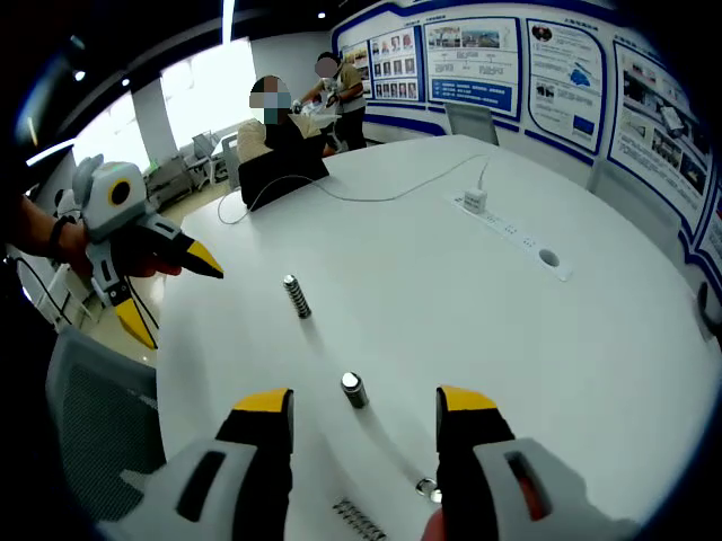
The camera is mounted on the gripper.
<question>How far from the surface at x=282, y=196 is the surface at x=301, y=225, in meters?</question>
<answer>0.169</answer>
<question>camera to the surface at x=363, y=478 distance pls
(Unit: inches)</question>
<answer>5.6</answer>
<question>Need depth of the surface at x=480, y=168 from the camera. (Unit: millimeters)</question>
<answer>565</answer>
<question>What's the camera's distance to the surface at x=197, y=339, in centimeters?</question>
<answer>25.0</answer>
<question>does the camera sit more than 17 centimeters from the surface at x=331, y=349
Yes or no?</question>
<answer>Yes.</answer>
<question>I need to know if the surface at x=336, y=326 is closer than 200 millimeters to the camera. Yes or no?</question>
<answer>No.</answer>
